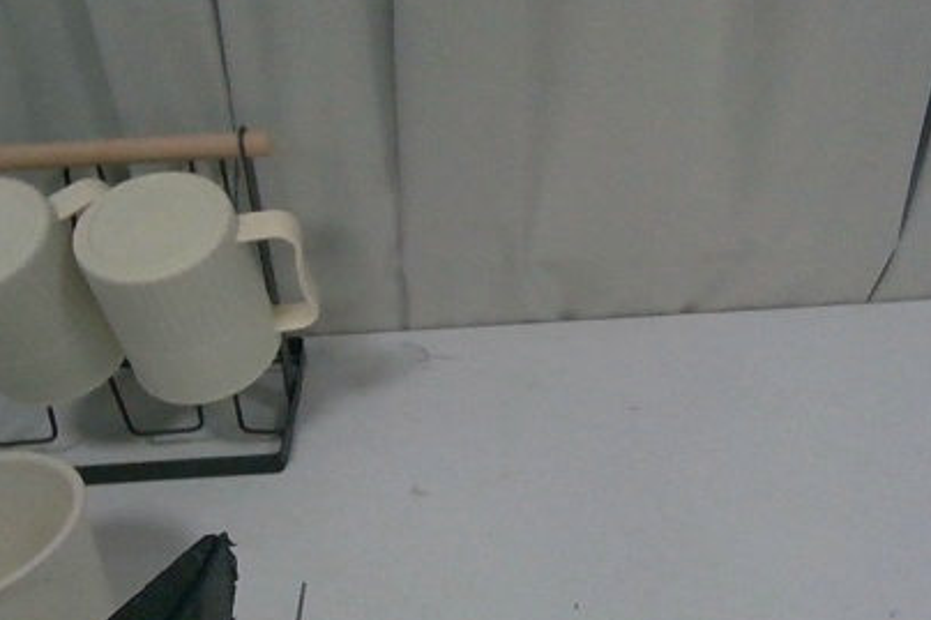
[request] Along the tool's pointing axis, how far past the tip is the cup at x=164, y=254? Reply in plain English.
[reply] In the gripper's forward direction, the gap from the tips to the cup at x=164, y=254 measures 0.307 m.
[request] sideways offset the cup at x=164, y=254 vs gripper
Reply in plain English.
[reply] The side offset from the fingertips to the cup at x=164, y=254 works out to 0.162 m to the left.
